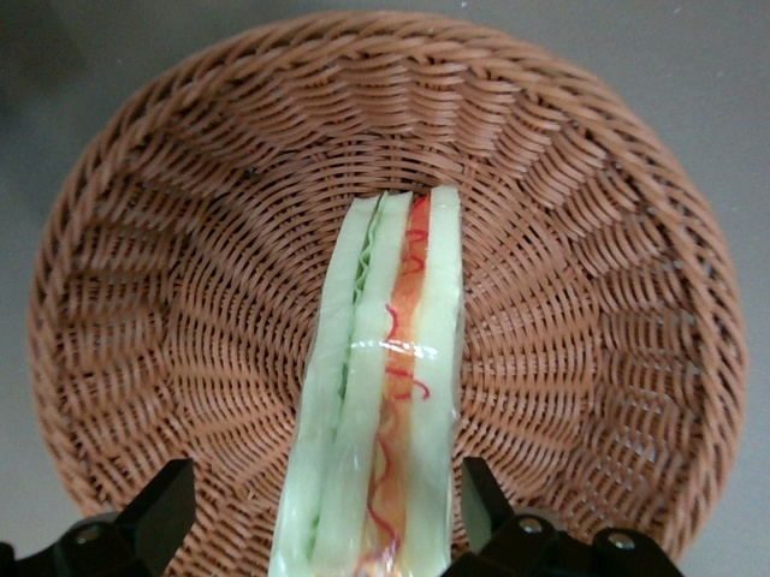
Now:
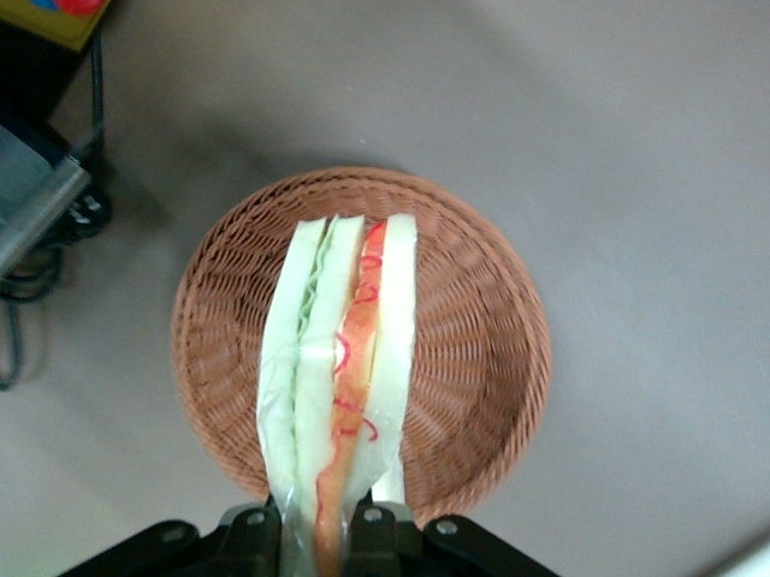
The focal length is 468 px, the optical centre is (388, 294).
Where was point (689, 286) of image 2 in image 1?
out of view
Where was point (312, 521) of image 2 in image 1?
moved
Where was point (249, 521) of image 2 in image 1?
on the gripper
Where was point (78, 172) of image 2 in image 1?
out of view
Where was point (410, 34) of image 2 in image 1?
out of view
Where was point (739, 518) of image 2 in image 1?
out of view
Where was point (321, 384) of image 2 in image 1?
moved
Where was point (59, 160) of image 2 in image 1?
out of view
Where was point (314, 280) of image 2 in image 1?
moved
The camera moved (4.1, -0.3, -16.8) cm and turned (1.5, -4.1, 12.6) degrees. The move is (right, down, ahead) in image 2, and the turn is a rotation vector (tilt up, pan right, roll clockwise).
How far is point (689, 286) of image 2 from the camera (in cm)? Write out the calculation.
In image 1: out of view, so can't triangulate
Depth ~ 36.5 cm
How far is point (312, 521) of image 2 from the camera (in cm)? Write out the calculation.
In image 1: it moved, so can't triangulate
Depth ~ 11.9 cm
